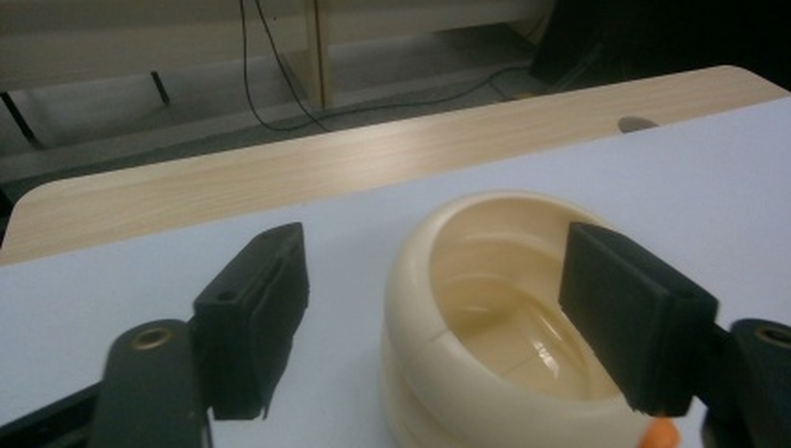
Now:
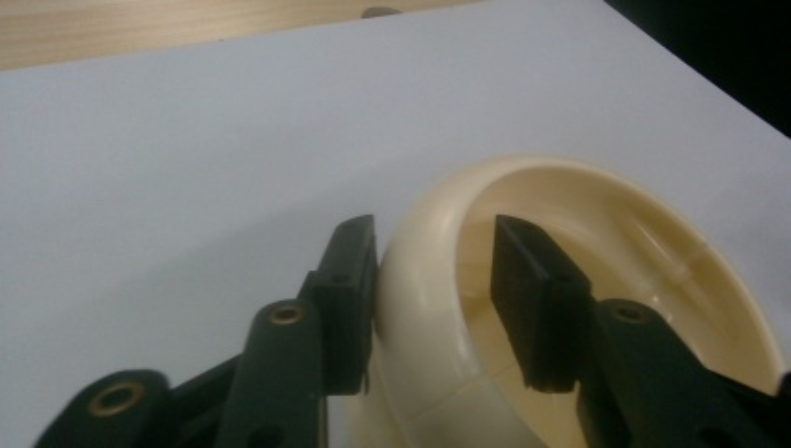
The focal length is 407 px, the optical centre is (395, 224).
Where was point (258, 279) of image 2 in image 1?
hidden
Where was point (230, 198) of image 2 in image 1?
hidden
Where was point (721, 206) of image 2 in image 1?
out of view
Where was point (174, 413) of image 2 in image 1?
on the gripper
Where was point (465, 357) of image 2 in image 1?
moved
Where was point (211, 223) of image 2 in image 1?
hidden
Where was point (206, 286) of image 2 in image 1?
hidden
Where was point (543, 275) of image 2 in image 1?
on the gripper
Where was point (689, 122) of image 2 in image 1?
out of view
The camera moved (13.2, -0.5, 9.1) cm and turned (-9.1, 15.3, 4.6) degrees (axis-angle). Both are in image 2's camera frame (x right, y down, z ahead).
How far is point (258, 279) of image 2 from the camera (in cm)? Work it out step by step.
In image 1: hidden, so can't triangulate
Depth by eye ≈ 17.6 cm
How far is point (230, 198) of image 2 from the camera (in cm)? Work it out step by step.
In image 1: hidden, so can't triangulate
Depth by eye ≈ 19.5 cm
